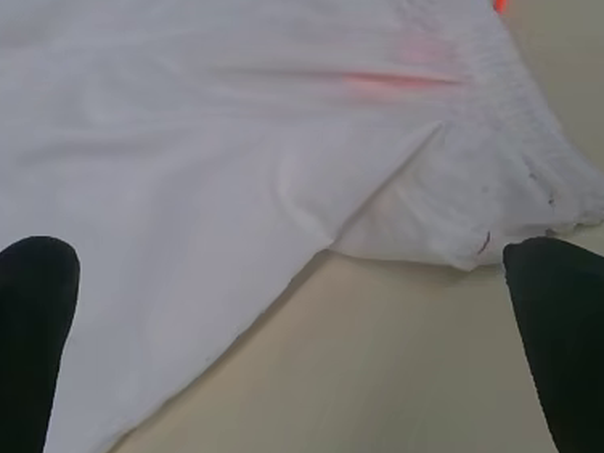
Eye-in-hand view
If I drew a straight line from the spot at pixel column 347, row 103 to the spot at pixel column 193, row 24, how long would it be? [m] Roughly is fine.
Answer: Around 0.12 metres.
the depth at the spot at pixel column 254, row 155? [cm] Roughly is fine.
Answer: 33 centimetres, roughly.
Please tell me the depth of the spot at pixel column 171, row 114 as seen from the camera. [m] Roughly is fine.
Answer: Approximately 0.35 metres.
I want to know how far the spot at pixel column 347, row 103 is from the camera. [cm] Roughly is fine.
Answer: 33 centimetres.
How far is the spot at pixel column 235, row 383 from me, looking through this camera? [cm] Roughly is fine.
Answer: The depth is 26 centimetres.
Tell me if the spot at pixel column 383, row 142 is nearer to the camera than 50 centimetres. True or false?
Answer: True.
